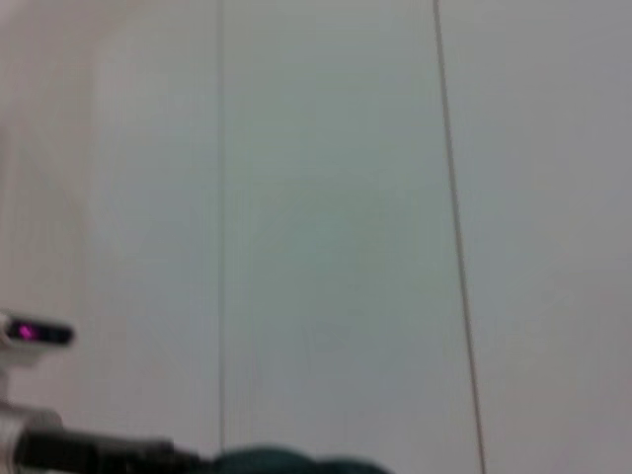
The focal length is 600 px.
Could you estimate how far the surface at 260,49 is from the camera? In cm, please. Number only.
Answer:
96.9
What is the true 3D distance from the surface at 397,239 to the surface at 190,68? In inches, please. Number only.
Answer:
21.7
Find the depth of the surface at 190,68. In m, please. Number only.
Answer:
1.073
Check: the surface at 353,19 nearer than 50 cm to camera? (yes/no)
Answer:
No.
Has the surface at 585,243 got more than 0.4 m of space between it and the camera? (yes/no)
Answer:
Yes.
